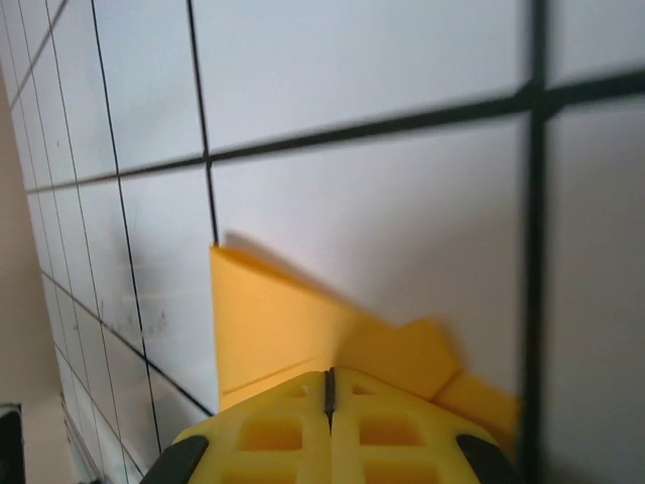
[request] The surface at <147, 238> is how far from the surface at <366, 267>? Give it in centimeters. Return JSON.
[reply] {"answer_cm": 13.5}
[request] How far does the surface at <476, 195> lie from the point of view of this shot? Give it in centimeters. Return JSON.
[reply] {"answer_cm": 6.4}
[request] What's the z-distance of the surface at <396, 411> from the camera? Give it in centimeters. Return JSON.
[reply] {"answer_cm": 7.1}
[request] Find the real distance, not the image one, between the surface at <323, 328> and the surface at <348, 108>. Give it in centimeters. Return JSON.
[reply] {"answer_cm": 5.0}
[request] Distance from the surface at <335, 126> to the surface at <476, 195>? Give it in centimeters. Return JSON.
[reply] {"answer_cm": 3.5}
